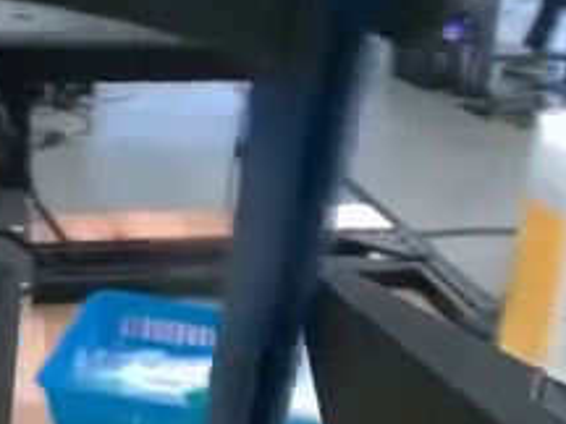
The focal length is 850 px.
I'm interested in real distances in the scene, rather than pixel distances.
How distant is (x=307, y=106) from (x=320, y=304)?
28 mm

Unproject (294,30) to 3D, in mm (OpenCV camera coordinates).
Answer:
(1, -17, 82)

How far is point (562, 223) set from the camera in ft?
1.150

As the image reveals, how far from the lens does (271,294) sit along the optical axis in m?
0.102

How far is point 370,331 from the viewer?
91 millimetres

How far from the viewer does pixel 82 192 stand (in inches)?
126.01

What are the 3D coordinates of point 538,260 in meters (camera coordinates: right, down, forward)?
(0.097, 0.018, 0.365)

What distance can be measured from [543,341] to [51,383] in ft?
0.750

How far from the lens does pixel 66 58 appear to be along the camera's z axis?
89.7 centimetres

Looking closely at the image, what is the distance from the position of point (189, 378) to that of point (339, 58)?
1.300 ft

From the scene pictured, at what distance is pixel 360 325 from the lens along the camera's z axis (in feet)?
0.307

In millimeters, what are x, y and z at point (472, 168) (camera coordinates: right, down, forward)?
(775, -193, 3842)

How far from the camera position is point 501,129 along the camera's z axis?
452.4 cm

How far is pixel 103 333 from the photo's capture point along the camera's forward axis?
50.9 centimetres

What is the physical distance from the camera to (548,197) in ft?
1.177

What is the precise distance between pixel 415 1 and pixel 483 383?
3.6 centimetres

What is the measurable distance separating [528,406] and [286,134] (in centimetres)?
3.4
